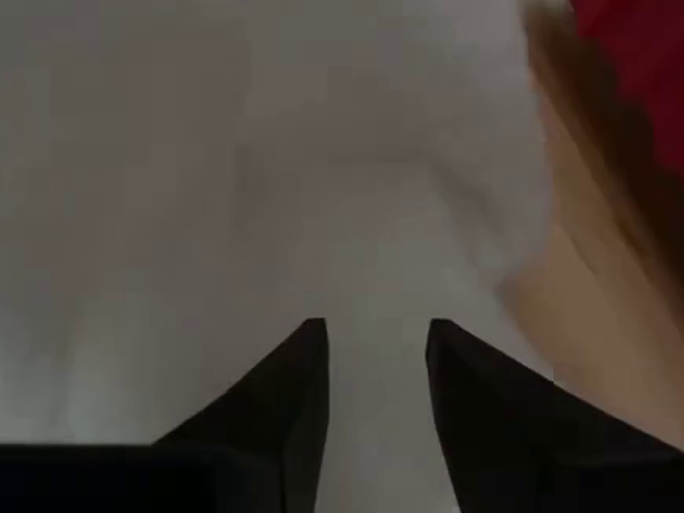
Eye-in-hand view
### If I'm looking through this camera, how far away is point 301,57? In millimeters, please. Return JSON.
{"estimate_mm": 217}

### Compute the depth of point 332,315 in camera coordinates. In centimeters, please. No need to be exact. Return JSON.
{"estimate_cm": 18}

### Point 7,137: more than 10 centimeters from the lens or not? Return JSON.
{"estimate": true}

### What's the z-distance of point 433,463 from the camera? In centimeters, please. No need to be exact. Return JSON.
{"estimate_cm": 17}

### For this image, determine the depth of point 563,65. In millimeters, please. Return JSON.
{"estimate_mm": 247}

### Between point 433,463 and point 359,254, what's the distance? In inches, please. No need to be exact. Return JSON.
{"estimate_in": 3}

